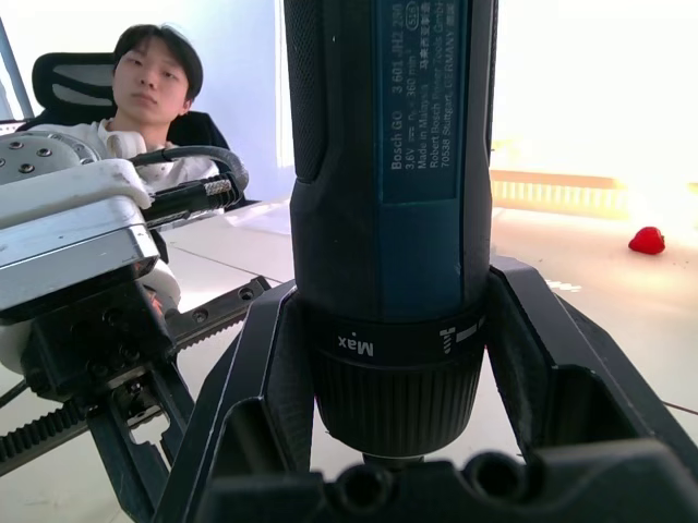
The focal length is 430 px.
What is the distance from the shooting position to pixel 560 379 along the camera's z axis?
0.197ft

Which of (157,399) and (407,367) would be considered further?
(157,399)

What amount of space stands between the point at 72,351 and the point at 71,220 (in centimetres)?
5.0

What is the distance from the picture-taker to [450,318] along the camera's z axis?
75mm

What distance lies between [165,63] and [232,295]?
0.995 m

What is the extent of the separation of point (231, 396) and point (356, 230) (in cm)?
3.1

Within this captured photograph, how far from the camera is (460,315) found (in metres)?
0.076

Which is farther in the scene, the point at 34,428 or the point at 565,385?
the point at 34,428

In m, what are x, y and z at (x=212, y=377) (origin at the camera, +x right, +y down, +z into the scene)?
(-0.021, 0.018, 0.065)

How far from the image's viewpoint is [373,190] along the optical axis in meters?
0.066

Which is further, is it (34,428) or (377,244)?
(34,428)

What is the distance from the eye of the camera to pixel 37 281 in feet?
0.306

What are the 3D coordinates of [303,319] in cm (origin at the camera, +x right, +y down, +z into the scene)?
(-0.9, 1.2, 8.5)

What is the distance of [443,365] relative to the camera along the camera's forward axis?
0.256ft

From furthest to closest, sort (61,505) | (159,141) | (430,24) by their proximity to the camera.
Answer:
(159,141) > (61,505) > (430,24)

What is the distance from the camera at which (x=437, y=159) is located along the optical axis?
6.6 centimetres

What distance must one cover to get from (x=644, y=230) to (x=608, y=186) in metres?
0.118

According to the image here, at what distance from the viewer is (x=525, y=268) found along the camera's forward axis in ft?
0.273

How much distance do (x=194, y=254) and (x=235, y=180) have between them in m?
0.439

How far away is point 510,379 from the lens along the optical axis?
7.1 centimetres

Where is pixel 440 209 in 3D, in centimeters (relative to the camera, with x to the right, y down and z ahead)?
(1.4, -0.8, 6.8)

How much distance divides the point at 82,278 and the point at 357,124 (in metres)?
0.075

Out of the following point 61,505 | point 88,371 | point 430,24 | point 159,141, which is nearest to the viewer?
point 430,24
